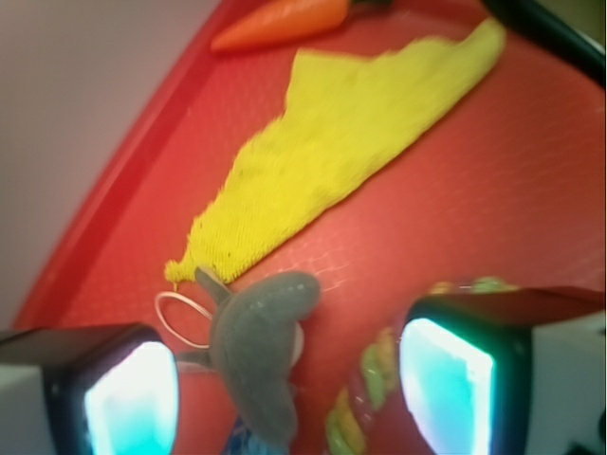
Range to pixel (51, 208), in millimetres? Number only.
171
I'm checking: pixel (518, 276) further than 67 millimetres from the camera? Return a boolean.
True
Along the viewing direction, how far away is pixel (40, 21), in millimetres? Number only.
132
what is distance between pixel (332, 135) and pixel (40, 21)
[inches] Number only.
6.1
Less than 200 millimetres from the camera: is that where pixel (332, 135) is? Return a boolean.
True
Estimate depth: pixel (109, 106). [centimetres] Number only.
17.9
